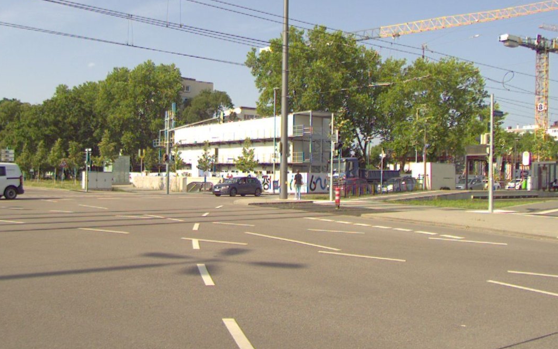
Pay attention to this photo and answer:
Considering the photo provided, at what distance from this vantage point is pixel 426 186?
40845mm

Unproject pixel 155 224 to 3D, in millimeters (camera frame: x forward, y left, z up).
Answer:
(12931, 3161, -1216)

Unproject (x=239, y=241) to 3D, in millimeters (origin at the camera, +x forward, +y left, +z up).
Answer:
(10299, 800, -1283)

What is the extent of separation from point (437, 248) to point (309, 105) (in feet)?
198

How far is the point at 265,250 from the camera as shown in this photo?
9653mm

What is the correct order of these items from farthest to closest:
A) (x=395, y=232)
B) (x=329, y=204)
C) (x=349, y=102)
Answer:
(x=349, y=102), (x=329, y=204), (x=395, y=232)

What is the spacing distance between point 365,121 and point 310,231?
216 ft

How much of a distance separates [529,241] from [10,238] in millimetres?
11354

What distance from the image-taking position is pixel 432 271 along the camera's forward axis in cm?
838

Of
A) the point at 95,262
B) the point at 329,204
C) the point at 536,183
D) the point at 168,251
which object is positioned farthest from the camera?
the point at 536,183

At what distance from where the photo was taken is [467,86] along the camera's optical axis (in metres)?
76.5

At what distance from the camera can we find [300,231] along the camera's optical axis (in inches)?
496

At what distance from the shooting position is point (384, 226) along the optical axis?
46.5 feet

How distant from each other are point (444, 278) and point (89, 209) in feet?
40.8

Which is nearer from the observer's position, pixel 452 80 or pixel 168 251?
pixel 168 251

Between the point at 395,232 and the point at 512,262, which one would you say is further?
the point at 395,232

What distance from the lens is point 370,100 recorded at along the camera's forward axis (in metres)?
74.4

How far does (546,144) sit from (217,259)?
5363cm

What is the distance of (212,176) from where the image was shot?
56.5m

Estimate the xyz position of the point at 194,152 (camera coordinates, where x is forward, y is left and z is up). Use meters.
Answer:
(75.53, 12.53, 3.17)

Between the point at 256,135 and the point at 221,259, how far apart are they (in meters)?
54.7

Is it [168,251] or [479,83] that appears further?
[479,83]

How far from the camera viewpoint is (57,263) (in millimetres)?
7430
